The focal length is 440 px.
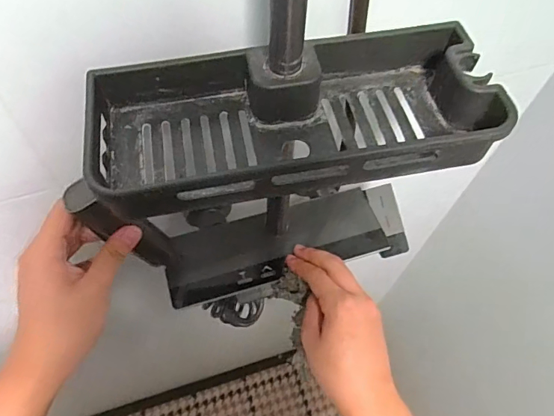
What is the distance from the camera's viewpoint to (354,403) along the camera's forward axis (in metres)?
0.380

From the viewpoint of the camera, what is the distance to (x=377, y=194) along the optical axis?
531 mm

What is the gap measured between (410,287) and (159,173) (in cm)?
91.8

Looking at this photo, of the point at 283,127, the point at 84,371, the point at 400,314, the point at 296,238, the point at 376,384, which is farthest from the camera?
the point at 84,371

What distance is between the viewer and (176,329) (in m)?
1.395

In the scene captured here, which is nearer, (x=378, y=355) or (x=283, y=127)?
(x=283, y=127)

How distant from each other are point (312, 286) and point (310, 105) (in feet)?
0.600

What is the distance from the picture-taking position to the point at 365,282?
1.245m

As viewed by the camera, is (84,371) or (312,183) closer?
(312,183)

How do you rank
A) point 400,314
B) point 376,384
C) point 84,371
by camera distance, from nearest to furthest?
point 376,384 < point 400,314 < point 84,371

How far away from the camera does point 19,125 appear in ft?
1.162

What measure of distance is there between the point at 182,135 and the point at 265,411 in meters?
1.250

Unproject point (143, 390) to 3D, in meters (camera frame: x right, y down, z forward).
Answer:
(-0.420, 0.574, 1.354)

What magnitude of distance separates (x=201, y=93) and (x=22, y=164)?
186 millimetres

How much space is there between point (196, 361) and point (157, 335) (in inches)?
5.93

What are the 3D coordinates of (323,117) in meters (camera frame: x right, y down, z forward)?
(0.035, -0.069, 0.336)

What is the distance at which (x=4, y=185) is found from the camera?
40.3cm

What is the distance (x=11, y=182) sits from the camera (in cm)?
40.2

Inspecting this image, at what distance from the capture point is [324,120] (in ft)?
1.096

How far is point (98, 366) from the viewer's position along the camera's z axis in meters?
1.301

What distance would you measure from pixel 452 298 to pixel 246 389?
2.405ft

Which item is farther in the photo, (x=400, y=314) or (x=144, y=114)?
(x=400, y=314)

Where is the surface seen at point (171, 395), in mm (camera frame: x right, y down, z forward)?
(-334, 593, 1371)
